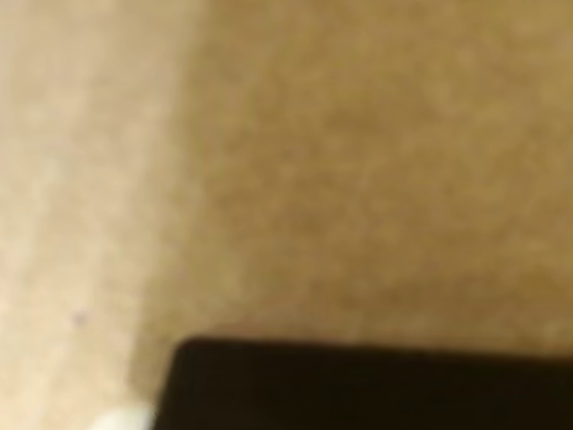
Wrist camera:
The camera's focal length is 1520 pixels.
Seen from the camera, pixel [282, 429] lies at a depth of 10.1 cm.
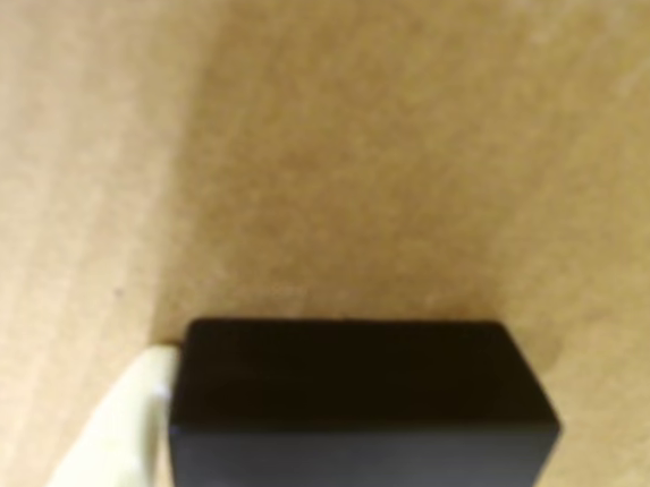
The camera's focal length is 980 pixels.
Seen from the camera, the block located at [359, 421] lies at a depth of 9.4 cm.
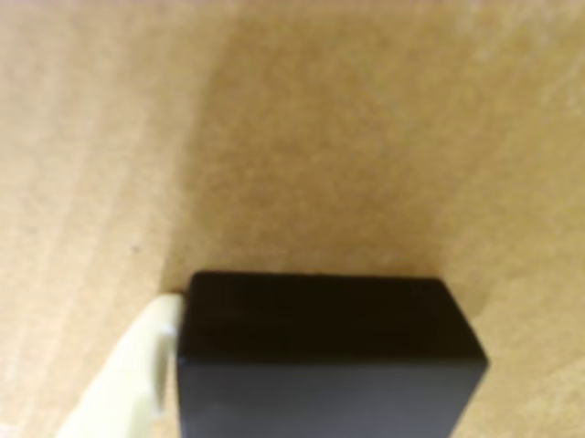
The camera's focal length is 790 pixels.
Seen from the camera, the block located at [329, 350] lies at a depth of 9.7 cm.
